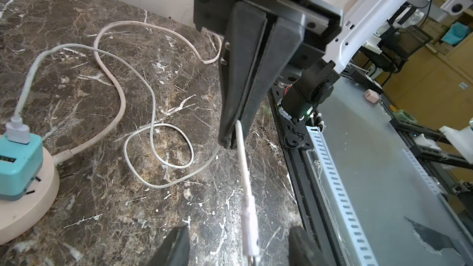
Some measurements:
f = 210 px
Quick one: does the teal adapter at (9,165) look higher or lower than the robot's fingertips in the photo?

higher

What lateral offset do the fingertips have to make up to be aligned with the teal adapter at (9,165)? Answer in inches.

left: 7.2

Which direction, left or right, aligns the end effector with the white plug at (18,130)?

left

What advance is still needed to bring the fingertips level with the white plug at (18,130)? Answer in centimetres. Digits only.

8.7

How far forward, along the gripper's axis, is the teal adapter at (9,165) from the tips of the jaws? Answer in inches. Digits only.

2.8

